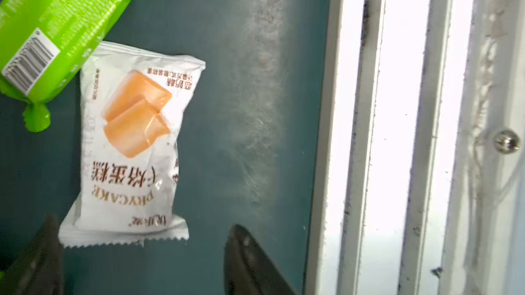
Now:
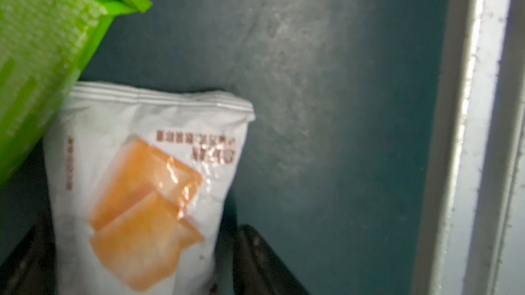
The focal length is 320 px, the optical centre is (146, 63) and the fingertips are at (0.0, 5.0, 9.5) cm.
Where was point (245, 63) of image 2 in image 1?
[205, 41]
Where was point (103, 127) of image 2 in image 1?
[117, 64]
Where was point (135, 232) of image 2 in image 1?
[131, 122]
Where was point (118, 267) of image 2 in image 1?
[118, 143]
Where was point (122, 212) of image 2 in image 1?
[124, 110]
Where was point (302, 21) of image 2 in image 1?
[239, 18]
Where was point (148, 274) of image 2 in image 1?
[136, 147]
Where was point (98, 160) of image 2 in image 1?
[113, 81]
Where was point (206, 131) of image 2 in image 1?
[176, 71]
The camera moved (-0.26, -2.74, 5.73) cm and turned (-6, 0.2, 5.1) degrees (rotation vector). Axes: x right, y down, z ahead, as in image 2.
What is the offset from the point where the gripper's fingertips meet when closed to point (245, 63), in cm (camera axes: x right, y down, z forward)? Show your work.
Match in image 1: (205, 41)
Lens distortion: small
Without the rotation = (205, 41) rotated by (6, -0.2, -5.1) degrees = (201, 2)
Disparity in y = 2 − 63 = -61 px
Pixels from centre = 2 − 63 = -61 px
Depth = (focal length × move down − pixels from centre × move ahead) / disparity = (320 × (-2.74) − (-61) × 5.73) / (-61) = (-876.8 − (-349.53)) / (-61) = -527.27 / (-61) = 8.6 cm
Right of the camera = (x − centre x) × depth / focal length = (245 − 146) × 8.6 / 320 = 2.7 cm
Down from the camera = (y − centre y) × depth / focal length = (63 − 63) × 8.6 / 320 = 0.0 cm
From the fingertips = (right, down, depth) − fingertips = (2.7, 0.0, 8.6) − (0.0, 5.0, 9.5) = (2.7, -5.0, -0.9) cm
Between the fingers? no
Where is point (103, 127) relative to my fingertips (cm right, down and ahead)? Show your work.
Match in image 1: (117, 64)
Lens distortion: small
Without the rotation = (117, 64) rotated by (6, -0.2, -5.1) degrees = (114, 33)
Disparity in y = 33 − 127 = -94 px
Pixels from centre = 33 − 63 = -30 px
Depth = (focal length × move down − pixels from centre × move ahead) / disparity = (320 × (-2.74) − (-30) × 5.73) / (-94) = (-876.8 − (-171.9)) / (-94) = -704.9 / (-94) = 7.5 cm
Right of the camera = (x − centre x) × depth / focal length = (103 − 146) × 7.5 / 320 = -1.0 cm
Down from the camera = (y − centre y) × depth / focal length = (127 − 63) × 7.5 / 320 = 1.5 cm
From the fingertips = (right, down, depth) − fingertips = (-1.0, 1.5, 7.5) − (0.0, 5.0, 9.5) = (-1.0, -3.5, -2.0) cm
Between the fingers? no
